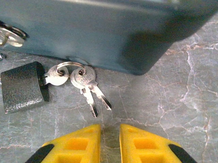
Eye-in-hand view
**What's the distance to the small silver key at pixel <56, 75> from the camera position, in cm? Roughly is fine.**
Somewhere near 10 centimetres.

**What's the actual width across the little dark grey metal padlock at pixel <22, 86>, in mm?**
That'd be about 29 millimetres.

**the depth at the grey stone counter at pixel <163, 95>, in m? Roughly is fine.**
It's 0.10 metres away.

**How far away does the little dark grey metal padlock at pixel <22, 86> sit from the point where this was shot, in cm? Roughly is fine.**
Close to 9 centimetres.

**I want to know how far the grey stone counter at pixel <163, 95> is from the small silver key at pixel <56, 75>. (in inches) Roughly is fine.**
Somewhere around 3 inches.

